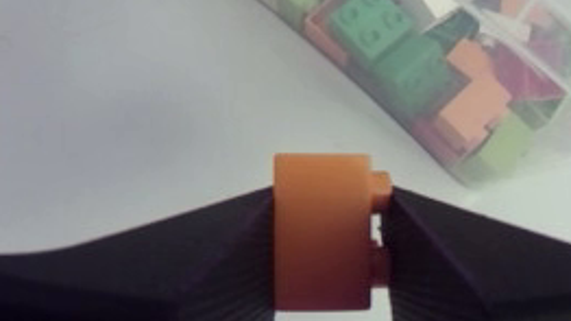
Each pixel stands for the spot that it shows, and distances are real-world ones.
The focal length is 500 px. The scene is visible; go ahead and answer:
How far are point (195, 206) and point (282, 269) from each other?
0.579 feet

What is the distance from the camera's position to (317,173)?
0.097 m

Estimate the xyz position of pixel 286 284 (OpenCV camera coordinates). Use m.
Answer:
(0.000, 0.024, 0.095)

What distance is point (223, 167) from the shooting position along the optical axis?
27.0cm

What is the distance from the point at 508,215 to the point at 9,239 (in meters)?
0.287

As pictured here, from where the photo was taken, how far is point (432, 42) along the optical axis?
0.552 ft

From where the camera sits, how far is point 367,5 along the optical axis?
186 mm

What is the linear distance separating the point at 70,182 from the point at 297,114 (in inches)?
5.40

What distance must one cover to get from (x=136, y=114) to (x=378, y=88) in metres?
0.138

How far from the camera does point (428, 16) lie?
15.5 cm

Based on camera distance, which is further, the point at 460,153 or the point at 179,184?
the point at 179,184

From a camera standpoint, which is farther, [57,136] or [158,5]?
[158,5]

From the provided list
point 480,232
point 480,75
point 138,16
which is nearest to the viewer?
point 480,232

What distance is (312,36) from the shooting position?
26.9cm

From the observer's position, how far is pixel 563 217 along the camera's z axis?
257 millimetres

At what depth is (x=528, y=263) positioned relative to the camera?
0.180 ft

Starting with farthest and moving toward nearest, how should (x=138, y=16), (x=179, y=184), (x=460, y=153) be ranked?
(x=138, y=16)
(x=179, y=184)
(x=460, y=153)

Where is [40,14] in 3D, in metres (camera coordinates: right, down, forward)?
(-0.170, -0.091, 0.299)

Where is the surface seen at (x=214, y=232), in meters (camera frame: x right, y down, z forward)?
(-0.010, 0.011, 0.073)

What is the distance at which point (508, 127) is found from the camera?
17.4 centimetres

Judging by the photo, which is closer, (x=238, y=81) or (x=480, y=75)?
(x=480, y=75)

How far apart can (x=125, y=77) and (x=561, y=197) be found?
0.881 ft
